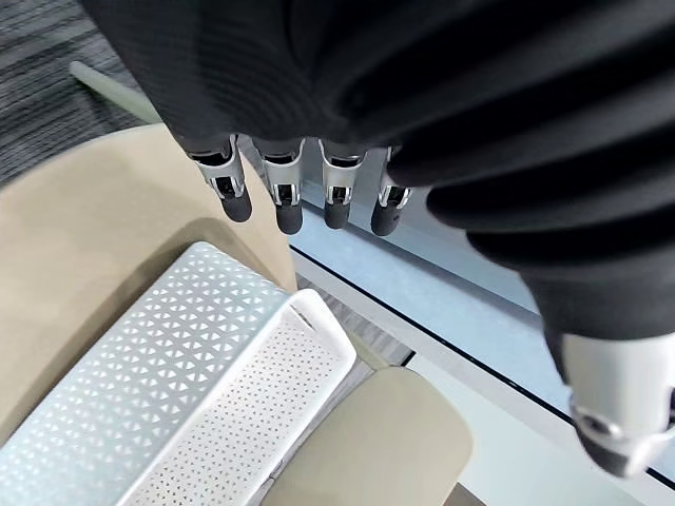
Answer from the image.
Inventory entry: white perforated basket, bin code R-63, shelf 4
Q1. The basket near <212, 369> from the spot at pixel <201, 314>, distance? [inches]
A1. 1.7 inches

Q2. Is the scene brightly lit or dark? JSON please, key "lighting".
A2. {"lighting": "bright"}

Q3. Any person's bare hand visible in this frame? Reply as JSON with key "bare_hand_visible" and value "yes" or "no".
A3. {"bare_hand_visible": "no"}

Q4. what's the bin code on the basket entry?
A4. The bin code is R-63.

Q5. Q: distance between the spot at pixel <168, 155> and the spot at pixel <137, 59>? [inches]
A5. 7.3 inches

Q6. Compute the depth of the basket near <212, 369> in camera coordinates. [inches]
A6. 8.5 inches

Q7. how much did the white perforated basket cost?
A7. Can't tell from the photo.

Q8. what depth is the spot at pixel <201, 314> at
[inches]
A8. 9.4 inches

